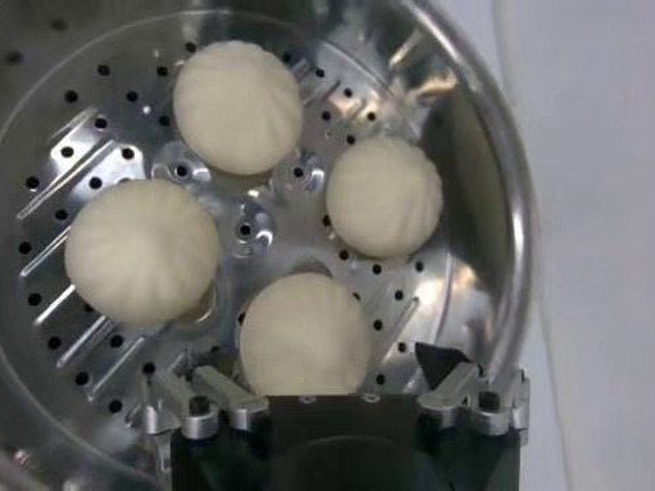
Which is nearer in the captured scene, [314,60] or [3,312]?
[3,312]

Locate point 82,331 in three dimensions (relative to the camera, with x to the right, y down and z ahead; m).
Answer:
(-0.131, 0.046, 0.227)

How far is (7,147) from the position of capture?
23.0cm

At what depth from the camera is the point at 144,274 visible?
0.639 ft

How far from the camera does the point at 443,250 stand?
28.9 centimetres

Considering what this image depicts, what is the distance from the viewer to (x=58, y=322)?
0.224m

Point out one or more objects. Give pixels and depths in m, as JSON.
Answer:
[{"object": "bun", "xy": [306, 336], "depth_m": 0.238}, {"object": "perforated tray", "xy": [52, 174], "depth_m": 0.237}]

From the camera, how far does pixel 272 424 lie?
0.485 ft

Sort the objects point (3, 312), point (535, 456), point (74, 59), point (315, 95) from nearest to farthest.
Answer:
point (3, 312)
point (74, 59)
point (315, 95)
point (535, 456)

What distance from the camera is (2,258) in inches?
8.64

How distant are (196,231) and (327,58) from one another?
0.164 meters

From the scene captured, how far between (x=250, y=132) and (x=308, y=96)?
7.5 centimetres

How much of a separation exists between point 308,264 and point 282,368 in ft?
0.220

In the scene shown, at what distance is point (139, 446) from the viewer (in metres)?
0.219

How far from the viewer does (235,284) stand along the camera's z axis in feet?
0.843

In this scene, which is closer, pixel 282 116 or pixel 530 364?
pixel 282 116

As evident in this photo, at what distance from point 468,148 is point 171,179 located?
6.93 inches

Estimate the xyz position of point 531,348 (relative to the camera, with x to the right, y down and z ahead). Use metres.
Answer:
(0.221, 0.112, 0.482)
